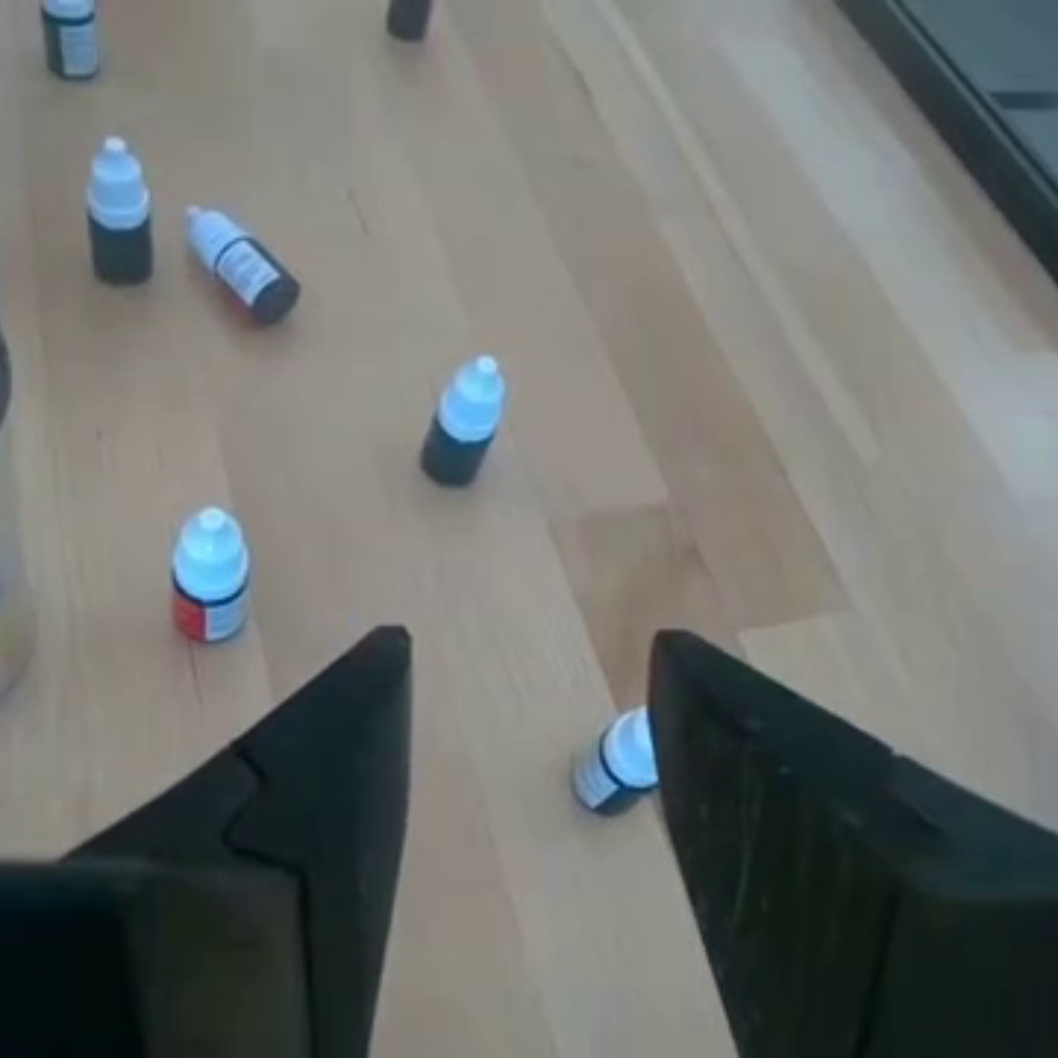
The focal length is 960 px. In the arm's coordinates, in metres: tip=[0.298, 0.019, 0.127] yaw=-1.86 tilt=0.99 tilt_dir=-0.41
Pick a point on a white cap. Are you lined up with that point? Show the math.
White cap: at (207, 577)
Going straight down, the gripper lands at: (379, 949)
Offset right in the picture ≈ -0.050 m
Offset up in the picture ≈ 0.074 m
Picture right, in the arm's axes = (cos(yaw), sin(yaw)) = (cos(-1.86), sin(-1.86)) = (-0.285, -0.958)
Picture up, in the arm's axes = (-sin(yaw), cos(yaw)) = (0.958, -0.285)
Move = offset right * picture right + offset up * picture up = -0.050 * (-0.285, -0.958) + 0.074 * (0.958, -0.285) = (0.085, 0.027) m
Goal = tip + move = (0.298, 0.019) + (0.085, 0.027) = (0.383, 0.046) m
Distance to move = sqrt(0.085^2 + 0.027^2) = 0.089 m
Lined up (within 0.02 m)? 0.089 >= 0.02, so no
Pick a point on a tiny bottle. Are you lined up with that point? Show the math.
Tiny bottle: at (615, 762)
Going straight down, the gripper lands at: (379, 949)
Offset right in the picture ≈ 0.053 m
Offset up in the picture ≈ 0.041 m
Picture right, in the arm's axes = (cos(yaw), sin(yaw)) = (cos(-1.86), sin(-1.86)) = (-0.285, -0.958)
Picture up, in the arm's axes = (-sin(yaw), cos(yaw)) = (0.958, -0.285)
Move = offset right * picture right + offset up * picture up = 0.053 * (-0.285, -0.958) + 0.041 * (0.958, -0.285) = (0.024, -0.062) m
Goal = tip + move = (0.298, 0.019) + (0.024, -0.062) = (0.322, -0.043) m
Distance to move = sqrt(0.024^2 + (-0.062)^2) = 0.066 m
Lined up (within 0.02 m)? 0.066 >= 0.02, so no
